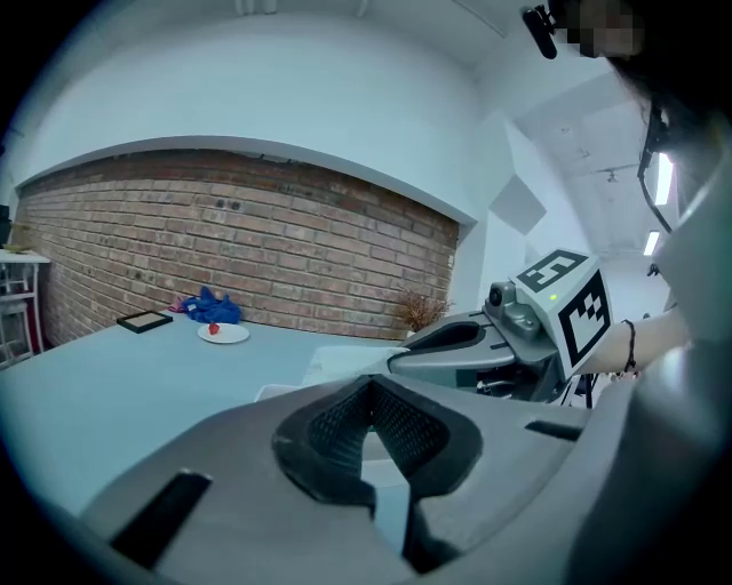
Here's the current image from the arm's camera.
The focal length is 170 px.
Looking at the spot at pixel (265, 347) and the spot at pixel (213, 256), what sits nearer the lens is the spot at pixel (265, 347).
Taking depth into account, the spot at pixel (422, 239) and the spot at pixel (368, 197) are 12.9 inches apart.
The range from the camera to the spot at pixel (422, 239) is 31.9 inches.
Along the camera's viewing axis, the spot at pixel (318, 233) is 26.1 inches out.
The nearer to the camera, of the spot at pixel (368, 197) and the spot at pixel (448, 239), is the spot at pixel (368, 197).
